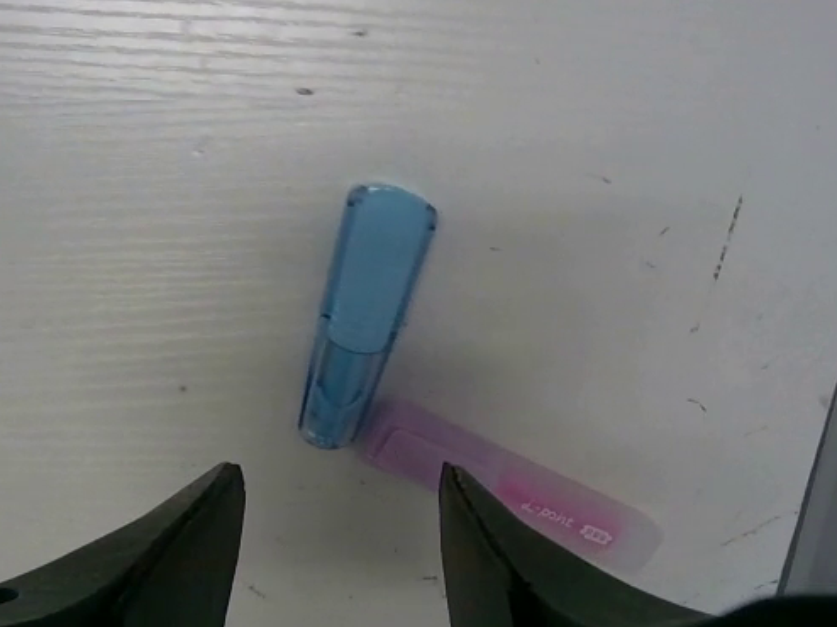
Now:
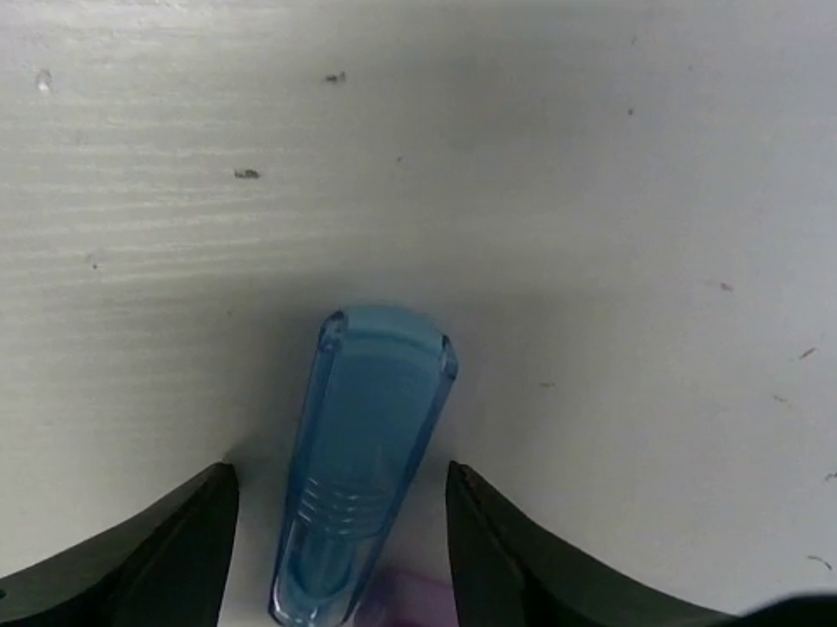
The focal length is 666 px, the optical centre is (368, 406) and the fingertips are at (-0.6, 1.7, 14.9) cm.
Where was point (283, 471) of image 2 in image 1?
[313, 315]
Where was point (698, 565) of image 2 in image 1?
[607, 403]
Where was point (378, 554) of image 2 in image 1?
[383, 369]
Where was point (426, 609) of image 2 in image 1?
[417, 422]
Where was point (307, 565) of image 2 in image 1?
[331, 379]
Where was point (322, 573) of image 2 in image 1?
[343, 384]
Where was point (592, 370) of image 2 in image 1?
[525, 239]
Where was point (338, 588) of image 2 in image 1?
[353, 399]
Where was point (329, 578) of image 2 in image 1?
[347, 389]
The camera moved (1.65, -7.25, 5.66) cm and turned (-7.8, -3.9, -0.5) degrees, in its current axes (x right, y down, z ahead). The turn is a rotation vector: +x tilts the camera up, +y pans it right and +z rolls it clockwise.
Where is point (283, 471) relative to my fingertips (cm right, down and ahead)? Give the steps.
In image 1: (313, 315)
Lens distortion: small
Corrected for the turn = (313, 315) rotated by (7.8, 3.9, 0.5) degrees = (359, 220)
Parallax in y = 220 - 471 = -251 px
Pixels from centre = 220 - 406 = -186 px
Depth = (focal length * move down - pixels from centre * move ahead) / parallax = (666 * (-7.25) - (-186) * 5.66) / (-251) = (-4828.5 - (-1052.76)) / (-251) = -3775.74 / (-251) = 15.0 cm
Right of the camera = (x - centre x) * depth / focal length = (283 - 368) * 15.0 / 666 = -1.9 cm
Down from the camera = (y - centre y) * depth / focal length = (471 - 406) * 15.0 / 666 = 1.5 cm
Offset = (right, down, depth) - fingertips = (-1.9, 1.5, 15.0) - (-0.6, 1.7, 14.9) = (-1.3, -0.2, 0.1) cm
Would closing now pinch that exact spot? yes
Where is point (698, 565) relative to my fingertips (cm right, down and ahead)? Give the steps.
In image 1: (607, 403)
Lens distortion: small
Corrected for the turn = (607, 403) rotated by (7.8, 3.9, 0.5) degrees = (663, 313)
Parallax in y = 313 - 565 = -252 px
Pixels from centre = 313 - 406 = -93 px
Depth = (focal length * move down - pixels from centre * move ahead) / parallax = (666 * (-7.25) - (-93) * 5.66) / (-252) = (-4828.5 - (-526.38)) / (-252) = -4302.12 / (-252) = 17.1 cm
Right of the camera = (x - centre x) * depth / focal length = (698 - 368) * 17.1 / 666 = 8.5 cm
Down from the camera = (y - centre y) * depth / focal length = (565 - 406) * 17.1 / 666 = 4.1 cm
Offset = (right, down, depth) - fingertips = (8.5, 4.1, 17.1) - (-0.6, 1.7, 14.9) = (9.1, 2.4, 2.2) cm
Would closing now pinch that exact spot? no
